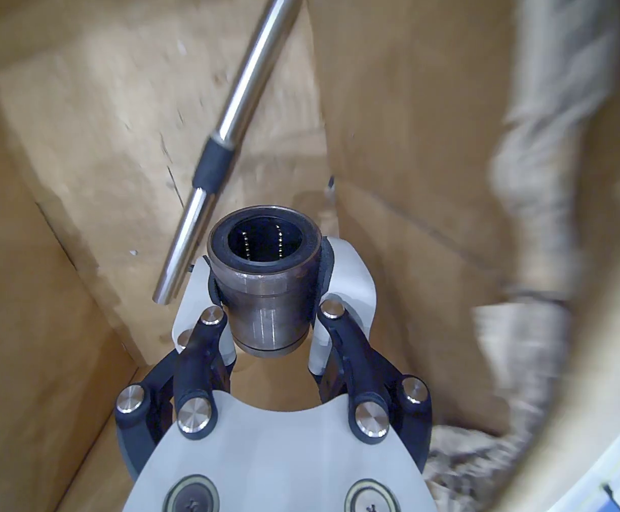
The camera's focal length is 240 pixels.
camera range to point x=281, y=3:
4.7 in
measured depth of point x=68, y=260:
6.7 in
estimated depth of point x=347, y=408:
2.5 in
point x=78, y=313 to point x=69, y=7 depth separation:
2.6 in
point x=379, y=369 camera range:
3.0 in
distance camera to point x=138, y=209:
6.5 in
point x=68, y=260 ↔ point x=138, y=209 distance:
2.9 in
